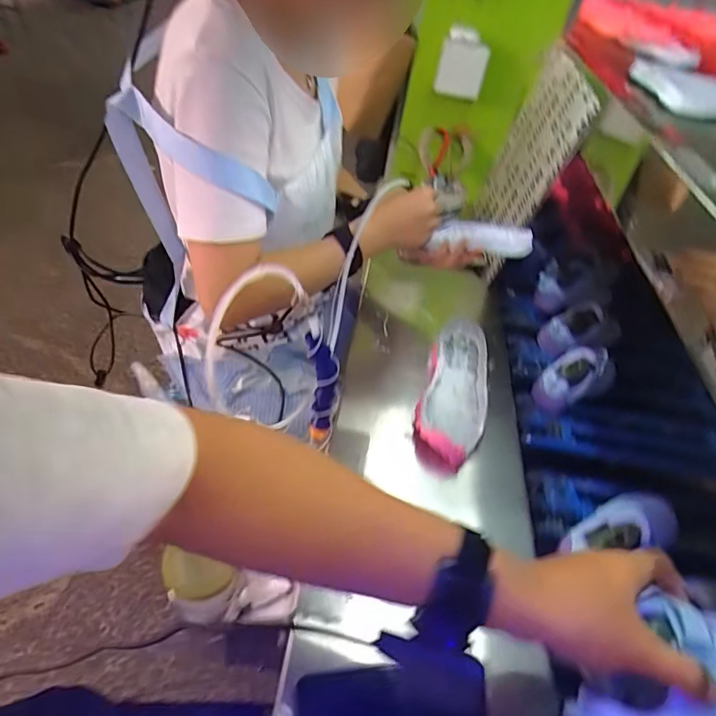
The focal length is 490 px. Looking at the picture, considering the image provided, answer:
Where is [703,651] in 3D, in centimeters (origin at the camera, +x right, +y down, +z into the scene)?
(22.3, 18.9, 31.7)

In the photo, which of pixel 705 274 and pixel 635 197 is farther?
pixel 635 197

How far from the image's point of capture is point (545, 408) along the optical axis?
2.417ft

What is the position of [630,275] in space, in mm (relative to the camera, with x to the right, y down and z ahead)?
(544, -164, 979)

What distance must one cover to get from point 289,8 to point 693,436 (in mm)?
849

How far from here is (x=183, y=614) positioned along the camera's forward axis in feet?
3.70

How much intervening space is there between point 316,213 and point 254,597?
1.518 feet

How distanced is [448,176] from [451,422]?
2.310ft

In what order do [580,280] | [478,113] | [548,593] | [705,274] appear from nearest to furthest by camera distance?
[548,593] → [705,274] → [580,280] → [478,113]

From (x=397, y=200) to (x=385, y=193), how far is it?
0.073 feet

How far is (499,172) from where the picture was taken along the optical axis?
3.494ft

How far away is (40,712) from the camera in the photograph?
47.3 centimetres

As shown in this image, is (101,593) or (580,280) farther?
(101,593)

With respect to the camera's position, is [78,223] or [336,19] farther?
[78,223]

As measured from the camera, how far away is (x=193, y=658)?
1082 millimetres

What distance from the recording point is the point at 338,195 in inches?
31.34

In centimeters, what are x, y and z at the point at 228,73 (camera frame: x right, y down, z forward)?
(-12.9, -28.2, 48.7)

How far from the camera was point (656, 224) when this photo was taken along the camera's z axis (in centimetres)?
118.2

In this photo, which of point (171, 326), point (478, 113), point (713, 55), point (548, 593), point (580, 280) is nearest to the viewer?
point (548, 593)

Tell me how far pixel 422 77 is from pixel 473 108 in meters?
0.13

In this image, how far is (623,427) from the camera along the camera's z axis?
0.76 m

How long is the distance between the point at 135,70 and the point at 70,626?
3.721ft

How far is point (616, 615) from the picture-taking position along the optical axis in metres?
0.30
